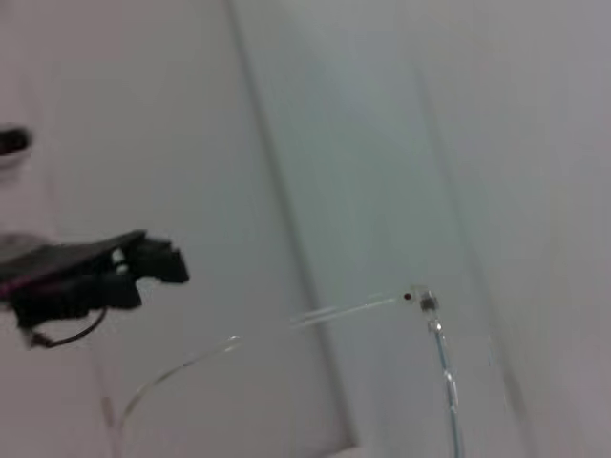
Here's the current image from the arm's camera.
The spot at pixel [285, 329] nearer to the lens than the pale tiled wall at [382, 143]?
no

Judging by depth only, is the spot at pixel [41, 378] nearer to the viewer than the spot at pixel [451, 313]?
no

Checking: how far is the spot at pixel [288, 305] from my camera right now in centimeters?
97.4 cm

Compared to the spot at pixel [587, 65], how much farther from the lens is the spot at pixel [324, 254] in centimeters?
37.9 cm

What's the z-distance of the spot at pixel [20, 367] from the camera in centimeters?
79.8 cm

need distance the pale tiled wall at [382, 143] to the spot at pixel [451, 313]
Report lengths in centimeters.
21.4 cm

